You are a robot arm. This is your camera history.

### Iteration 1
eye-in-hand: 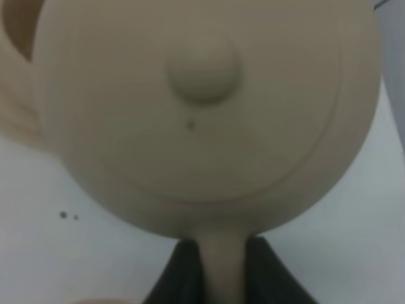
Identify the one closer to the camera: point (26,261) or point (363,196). Point (26,261)

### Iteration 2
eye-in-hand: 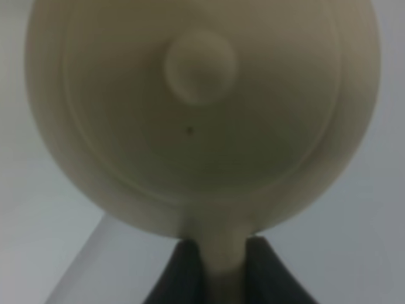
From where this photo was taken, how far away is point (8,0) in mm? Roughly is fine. 187 mm
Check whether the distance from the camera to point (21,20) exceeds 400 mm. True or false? False
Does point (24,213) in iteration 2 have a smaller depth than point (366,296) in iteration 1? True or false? False
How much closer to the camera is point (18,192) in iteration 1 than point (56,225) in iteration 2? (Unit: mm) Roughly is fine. 199 mm
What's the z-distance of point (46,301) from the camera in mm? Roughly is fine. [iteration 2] 534 mm
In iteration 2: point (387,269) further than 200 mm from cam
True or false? True
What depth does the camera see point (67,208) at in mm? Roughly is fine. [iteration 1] 201 mm
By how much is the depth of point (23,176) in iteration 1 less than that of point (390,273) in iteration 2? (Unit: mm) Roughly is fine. 192 mm
